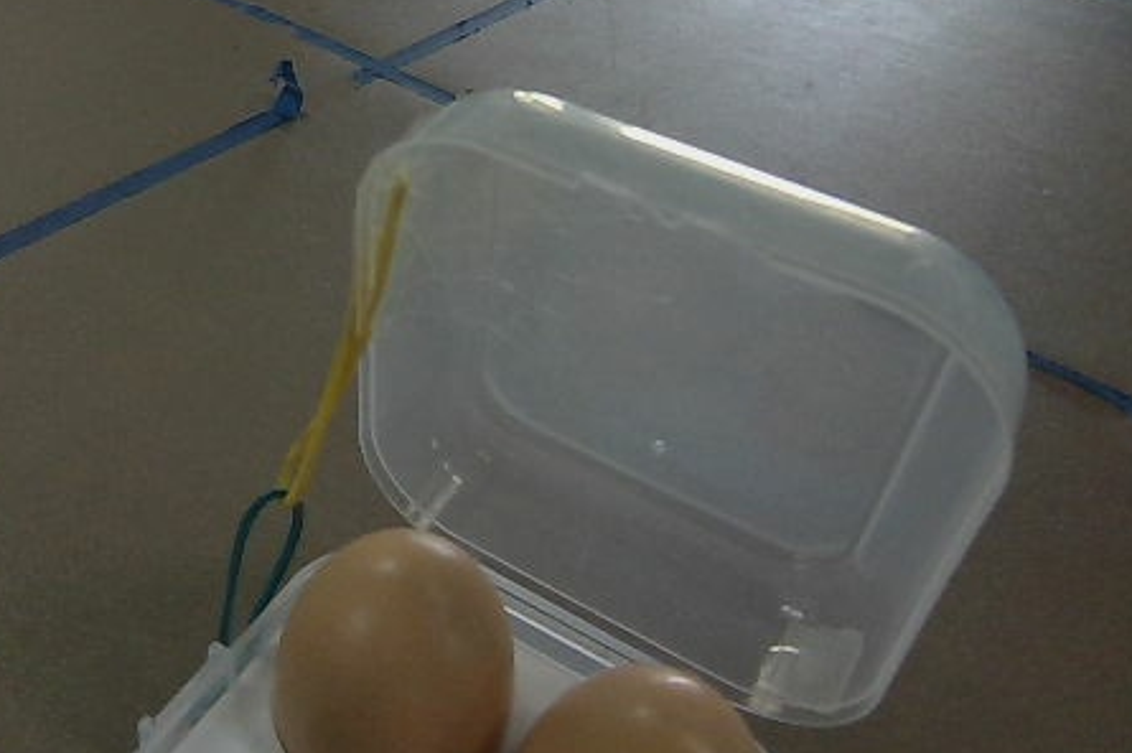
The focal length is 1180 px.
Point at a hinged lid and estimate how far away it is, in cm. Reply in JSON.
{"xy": [708, 400], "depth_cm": 19.7}
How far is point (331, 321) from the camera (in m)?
0.36
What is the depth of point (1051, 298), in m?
0.41
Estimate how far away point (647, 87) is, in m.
0.51
